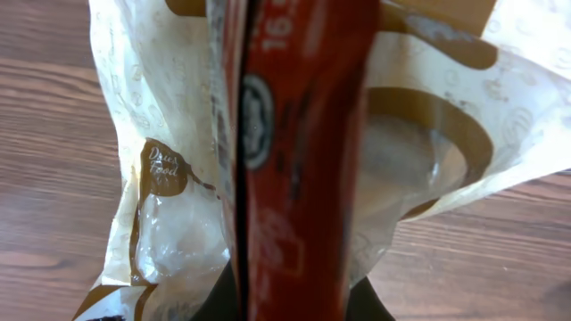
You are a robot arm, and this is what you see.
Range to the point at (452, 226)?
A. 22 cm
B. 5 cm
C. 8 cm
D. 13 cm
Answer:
A
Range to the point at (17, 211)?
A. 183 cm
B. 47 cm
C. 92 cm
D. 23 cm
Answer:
D
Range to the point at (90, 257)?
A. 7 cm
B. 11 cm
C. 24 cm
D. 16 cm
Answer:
C
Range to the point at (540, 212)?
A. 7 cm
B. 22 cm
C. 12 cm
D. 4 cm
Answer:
B
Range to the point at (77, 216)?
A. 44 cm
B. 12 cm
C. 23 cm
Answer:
C
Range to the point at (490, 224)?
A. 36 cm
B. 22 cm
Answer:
B
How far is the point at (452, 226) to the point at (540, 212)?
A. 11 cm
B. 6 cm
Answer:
B
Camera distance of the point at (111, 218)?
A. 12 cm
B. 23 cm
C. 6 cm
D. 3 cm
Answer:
B
